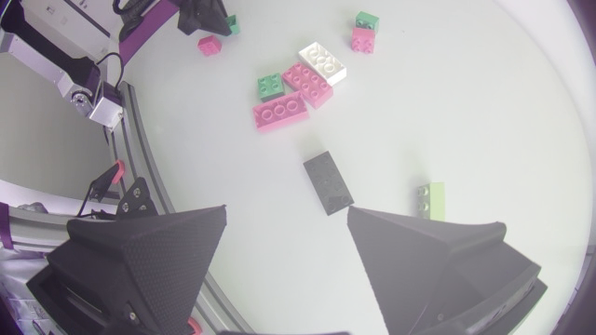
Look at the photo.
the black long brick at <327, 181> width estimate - 1.2 in
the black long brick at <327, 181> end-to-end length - 2.5 in
